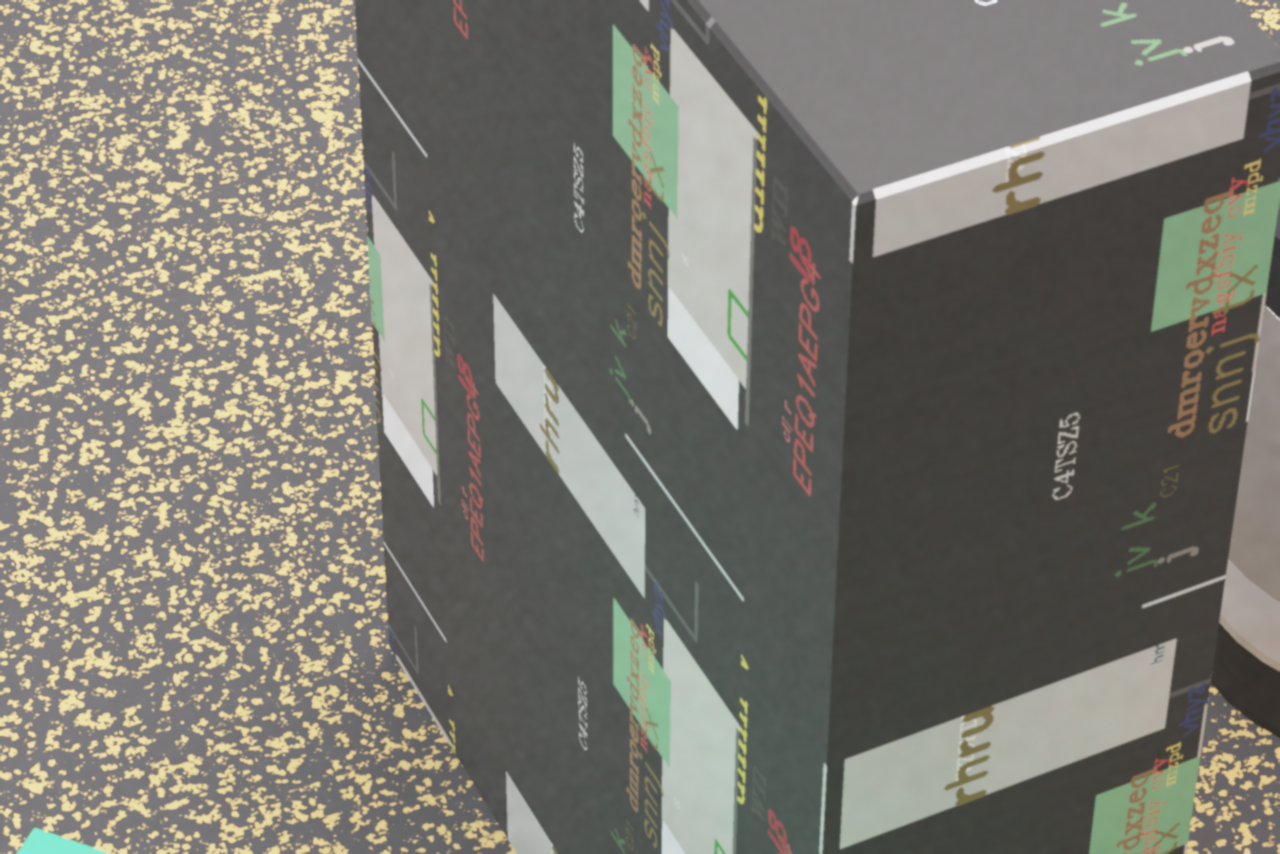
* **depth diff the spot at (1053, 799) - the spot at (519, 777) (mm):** -103
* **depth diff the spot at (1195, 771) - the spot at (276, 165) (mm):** -239
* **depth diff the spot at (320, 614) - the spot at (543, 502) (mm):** 111
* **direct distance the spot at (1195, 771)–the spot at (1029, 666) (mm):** 45
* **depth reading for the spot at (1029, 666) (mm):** 532
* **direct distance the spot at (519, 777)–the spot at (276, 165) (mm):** 189
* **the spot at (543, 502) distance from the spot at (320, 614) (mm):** 121
